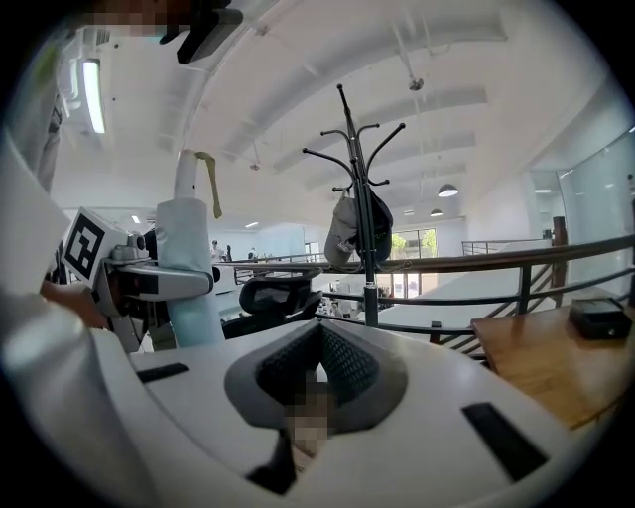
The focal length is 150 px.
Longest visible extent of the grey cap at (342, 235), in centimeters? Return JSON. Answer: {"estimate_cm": 28.2}
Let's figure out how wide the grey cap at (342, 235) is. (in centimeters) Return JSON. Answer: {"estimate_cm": 10.7}
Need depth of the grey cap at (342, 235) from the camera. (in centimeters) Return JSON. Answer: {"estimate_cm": 58.2}
